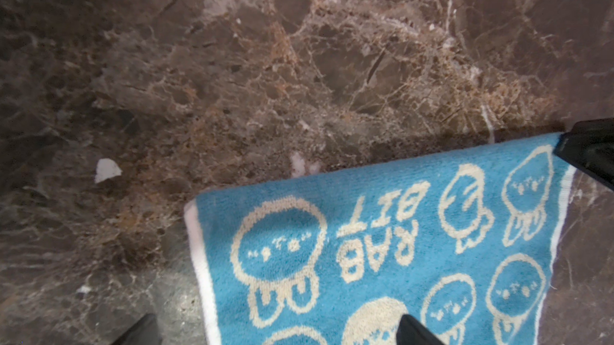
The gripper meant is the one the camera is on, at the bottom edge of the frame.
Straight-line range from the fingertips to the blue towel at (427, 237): 4.3 inches.
